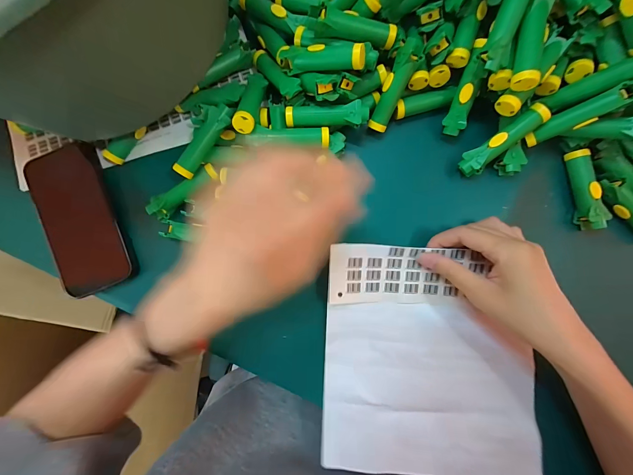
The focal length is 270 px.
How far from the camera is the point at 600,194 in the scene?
10.25 inches

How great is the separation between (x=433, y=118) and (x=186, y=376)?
61.4cm

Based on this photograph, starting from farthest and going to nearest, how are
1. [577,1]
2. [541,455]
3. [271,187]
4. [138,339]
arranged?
[541,455], [577,1], [138,339], [271,187]

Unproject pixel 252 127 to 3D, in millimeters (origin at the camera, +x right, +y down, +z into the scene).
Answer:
(-60, -104, 251)

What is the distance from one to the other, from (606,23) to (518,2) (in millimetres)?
93

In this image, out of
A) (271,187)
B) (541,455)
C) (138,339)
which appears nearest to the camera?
(271,187)

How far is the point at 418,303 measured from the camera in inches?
10.94

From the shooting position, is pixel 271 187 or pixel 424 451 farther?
pixel 424 451

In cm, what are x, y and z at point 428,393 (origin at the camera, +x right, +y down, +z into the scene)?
(11.4, 15.8, 27.2)

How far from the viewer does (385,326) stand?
0.275 m

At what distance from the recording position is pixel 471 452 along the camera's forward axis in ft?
0.865

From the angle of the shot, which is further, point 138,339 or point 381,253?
point 381,253

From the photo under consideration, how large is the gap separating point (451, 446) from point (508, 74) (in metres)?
0.351

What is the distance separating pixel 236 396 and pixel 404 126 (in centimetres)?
35.9

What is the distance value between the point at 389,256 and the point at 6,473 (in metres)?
0.321

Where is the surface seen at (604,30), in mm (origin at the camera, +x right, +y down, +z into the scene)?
(253, -182, 236)

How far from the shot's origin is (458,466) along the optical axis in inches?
10.35

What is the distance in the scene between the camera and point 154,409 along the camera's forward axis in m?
0.481

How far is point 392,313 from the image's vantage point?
0.276 m

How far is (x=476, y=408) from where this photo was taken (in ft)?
0.886

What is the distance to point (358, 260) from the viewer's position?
0.267 m

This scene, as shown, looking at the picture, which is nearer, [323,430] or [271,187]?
[271,187]

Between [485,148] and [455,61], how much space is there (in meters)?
0.086
